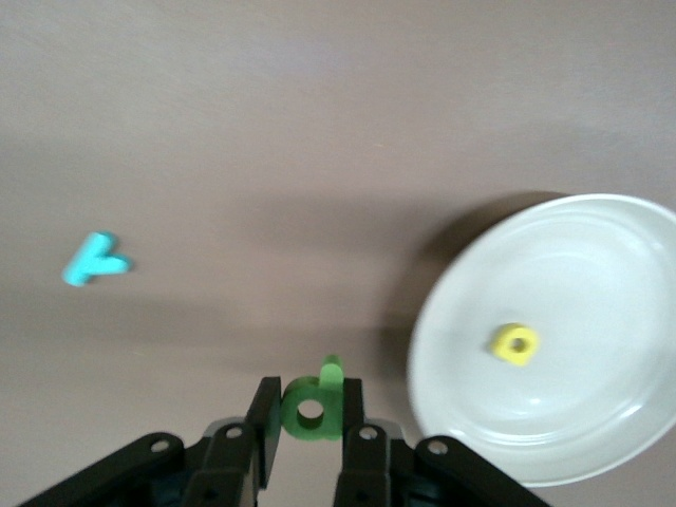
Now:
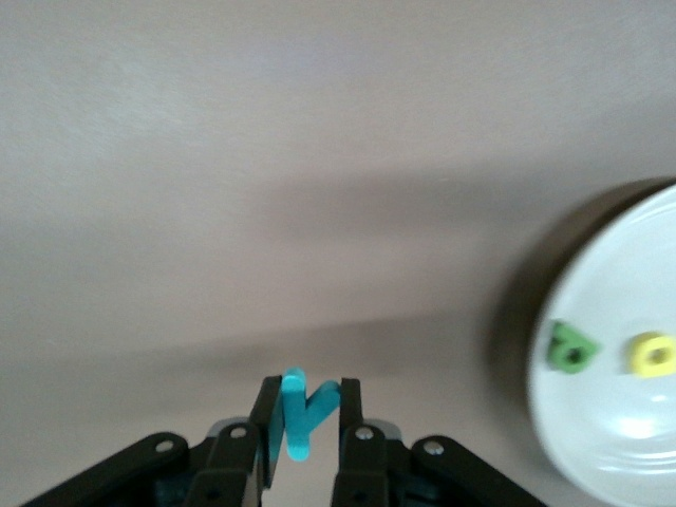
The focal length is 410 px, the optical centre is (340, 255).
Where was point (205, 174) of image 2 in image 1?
[160, 82]
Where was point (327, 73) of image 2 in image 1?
[297, 18]
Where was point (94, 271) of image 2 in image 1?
[26, 149]
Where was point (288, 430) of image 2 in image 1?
moved
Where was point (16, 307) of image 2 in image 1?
out of view
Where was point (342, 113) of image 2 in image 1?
[303, 59]
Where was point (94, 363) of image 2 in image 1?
[6, 242]
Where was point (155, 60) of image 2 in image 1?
out of view
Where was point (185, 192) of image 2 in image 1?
[137, 94]
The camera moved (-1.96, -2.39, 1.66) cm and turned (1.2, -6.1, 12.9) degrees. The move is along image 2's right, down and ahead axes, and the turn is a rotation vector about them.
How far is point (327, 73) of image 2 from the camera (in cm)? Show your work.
In image 1: (297, 18)
Lens distortion: small
Corrected for the turn = (297, 18) rotated by (-1.2, 6.1, -12.9) degrees = (291, 42)
Disparity in x = 291 - 327 = -36 px
Pixels from centre = 291 - 340 = -49 px
Depth = (focal length * move right - pixels from centre * move ahead) / disparity = (410 * (-1.96) - (-49) * 1.66) / (-36) = (-803.6 - (-81.34)) / (-36) = -722.26 / (-36) = 20.1 cm
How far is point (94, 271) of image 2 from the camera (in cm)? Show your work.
In image 1: (26, 149)
Lens distortion: small
Corrected for the turn = (26, 149) rotated by (-1.2, 6.1, -12.9) degrees = (78, 228)
Disparity in y = 228 - 271 = -43 px
Pixels from centre = 228 - 255 = -27 px
Depth = (focal length * move down - pixels from centre * move ahead) / disparity = (410 * (-2.39) - (-27) * 1.66) / (-43) = (-979.9 - (-44.82)) / (-43) = -935.08 / (-43) = 21.7 cm
